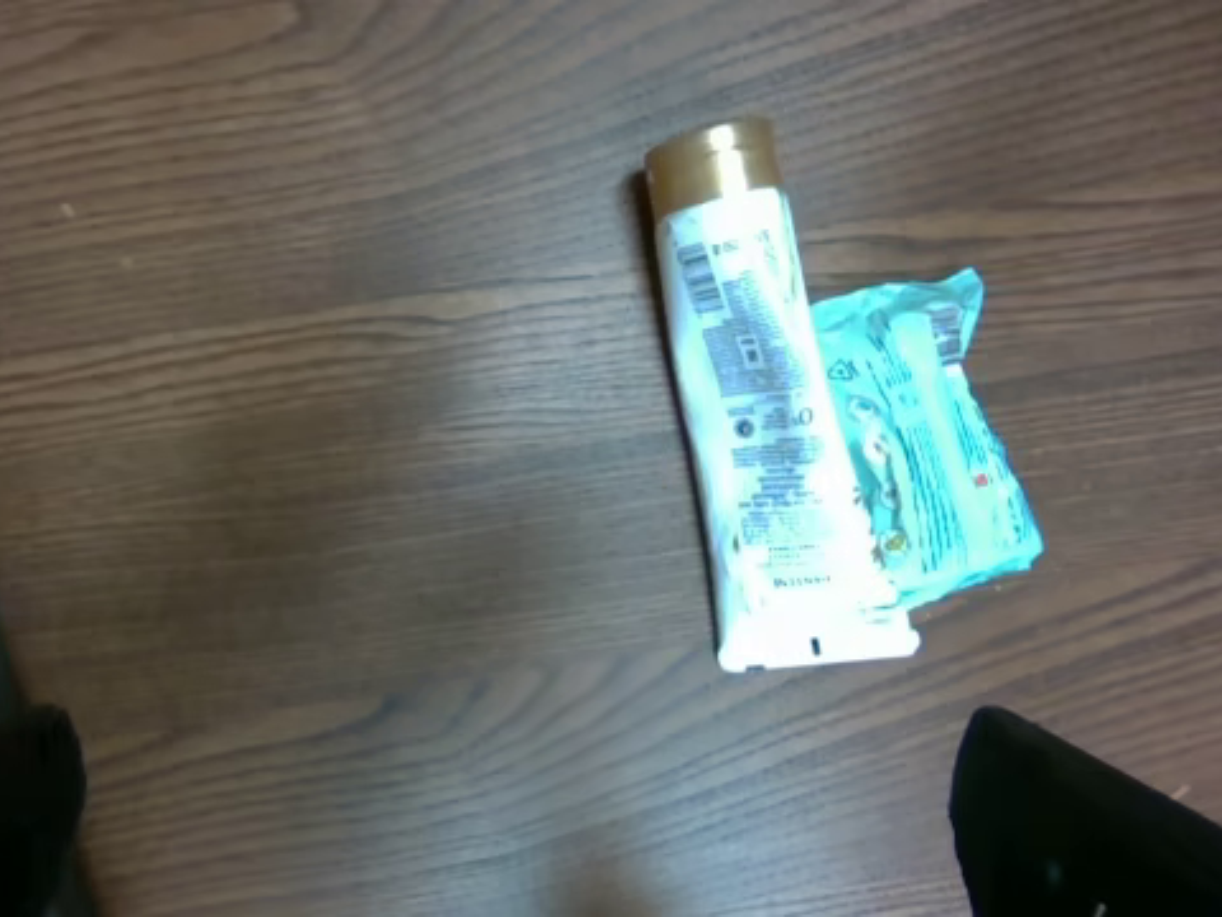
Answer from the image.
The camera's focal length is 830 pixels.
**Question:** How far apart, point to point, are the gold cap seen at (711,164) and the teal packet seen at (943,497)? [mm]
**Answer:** They're about 156 mm apart.

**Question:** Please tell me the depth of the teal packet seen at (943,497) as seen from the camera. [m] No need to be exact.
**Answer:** Its depth is about 0.32 m.

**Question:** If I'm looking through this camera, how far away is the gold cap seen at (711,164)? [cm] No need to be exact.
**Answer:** Around 29 cm.

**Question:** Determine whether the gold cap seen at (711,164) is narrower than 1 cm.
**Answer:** No

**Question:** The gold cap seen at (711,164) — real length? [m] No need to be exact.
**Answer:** 0.04 m end to end.

